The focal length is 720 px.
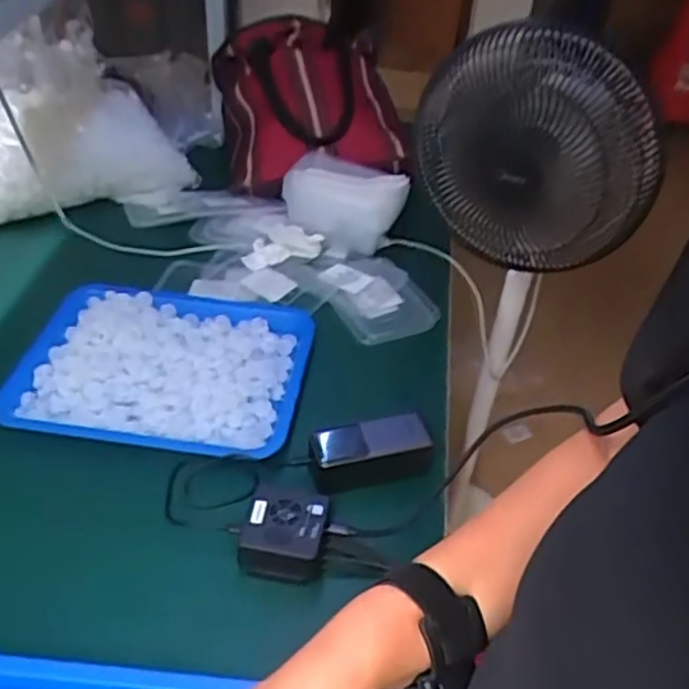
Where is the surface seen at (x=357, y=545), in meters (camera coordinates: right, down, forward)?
(0.012, 0.196, 0.696)

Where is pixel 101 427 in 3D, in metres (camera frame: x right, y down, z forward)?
(-0.263, 0.090, 0.775)

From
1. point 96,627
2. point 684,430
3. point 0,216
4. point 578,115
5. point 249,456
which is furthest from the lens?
point 0,216

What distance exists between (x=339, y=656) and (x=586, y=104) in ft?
2.461

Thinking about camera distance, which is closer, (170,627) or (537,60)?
(170,627)

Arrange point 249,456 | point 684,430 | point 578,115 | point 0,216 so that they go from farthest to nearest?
point 0,216, point 578,115, point 249,456, point 684,430

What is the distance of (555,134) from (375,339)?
33.1 cm

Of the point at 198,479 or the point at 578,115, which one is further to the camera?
the point at 578,115

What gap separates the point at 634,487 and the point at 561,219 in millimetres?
604

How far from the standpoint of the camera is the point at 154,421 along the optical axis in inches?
30.67

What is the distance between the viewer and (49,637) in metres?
0.679

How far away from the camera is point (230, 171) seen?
46.14 inches

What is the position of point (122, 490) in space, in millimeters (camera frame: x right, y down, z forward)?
(-228, 150, 733)

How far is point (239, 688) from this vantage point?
565 millimetres

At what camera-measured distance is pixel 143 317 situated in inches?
35.00

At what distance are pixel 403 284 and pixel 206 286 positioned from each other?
10.67 inches

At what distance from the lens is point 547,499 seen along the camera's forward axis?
400mm

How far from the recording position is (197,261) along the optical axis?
3.325 feet

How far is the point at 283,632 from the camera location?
68.3 centimetres

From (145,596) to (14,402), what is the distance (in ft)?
0.880

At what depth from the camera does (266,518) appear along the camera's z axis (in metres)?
0.678

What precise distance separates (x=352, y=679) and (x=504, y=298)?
845mm

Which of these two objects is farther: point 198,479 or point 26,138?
point 26,138
